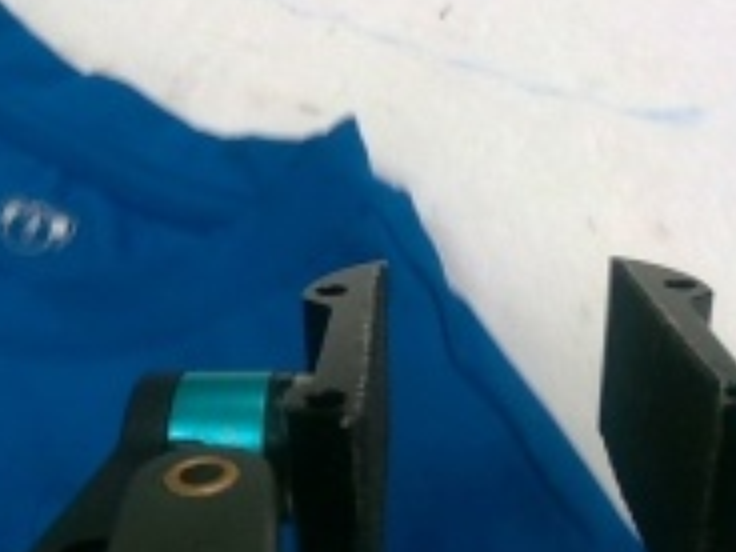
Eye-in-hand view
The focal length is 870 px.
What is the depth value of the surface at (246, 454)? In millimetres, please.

about 75 millimetres

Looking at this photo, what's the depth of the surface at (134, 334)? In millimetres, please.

about 156 millimetres

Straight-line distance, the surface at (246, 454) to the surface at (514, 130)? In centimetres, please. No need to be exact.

about 12 centimetres

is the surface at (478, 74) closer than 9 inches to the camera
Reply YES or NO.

YES

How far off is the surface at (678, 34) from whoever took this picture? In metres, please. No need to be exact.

about 0.18 metres

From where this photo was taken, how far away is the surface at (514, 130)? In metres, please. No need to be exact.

about 0.18 metres

